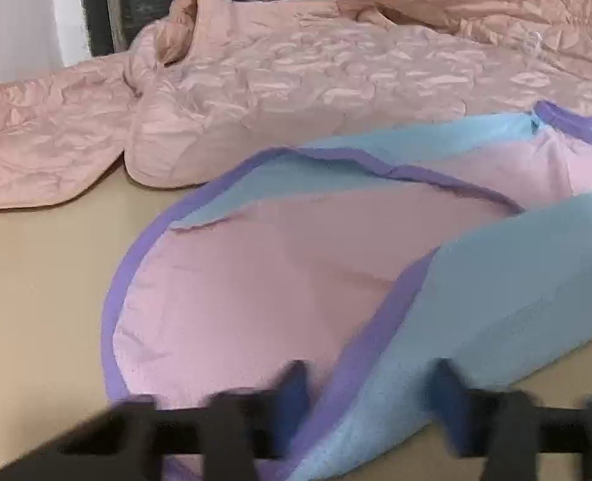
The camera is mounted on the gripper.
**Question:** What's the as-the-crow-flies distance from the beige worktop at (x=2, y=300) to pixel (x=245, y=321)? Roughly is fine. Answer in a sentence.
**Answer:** The distance from the beige worktop at (x=2, y=300) to pixel (x=245, y=321) is 6 inches.

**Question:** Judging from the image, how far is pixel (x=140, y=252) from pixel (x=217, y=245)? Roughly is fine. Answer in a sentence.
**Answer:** The actual distance between pixel (x=140, y=252) and pixel (x=217, y=245) is close to 2 inches.

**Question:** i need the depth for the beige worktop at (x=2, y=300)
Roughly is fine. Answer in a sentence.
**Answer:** In this image, the depth of the beige worktop at (x=2, y=300) is roughly 9 inches.

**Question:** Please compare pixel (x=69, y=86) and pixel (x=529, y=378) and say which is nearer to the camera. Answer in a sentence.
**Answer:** Between pixel (x=529, y=378) and pixel (x=69, y=86), the nearer to the camera turns out to be pixel (x=529, y=378).

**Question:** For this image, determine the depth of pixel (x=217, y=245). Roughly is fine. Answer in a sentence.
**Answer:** Pixel (x=217, y=245) has a depth from the camera of 10 inches.

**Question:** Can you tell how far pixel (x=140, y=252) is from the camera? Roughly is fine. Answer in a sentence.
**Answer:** The distance between the lens and pixel (x=140, y=252) is 10 inches.

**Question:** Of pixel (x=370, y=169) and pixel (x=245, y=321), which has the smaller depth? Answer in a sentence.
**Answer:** Between pixel (x=370, y=169) and pixel (x=245, y=321), the one closer to the camera is pixel (x=245, y=321).

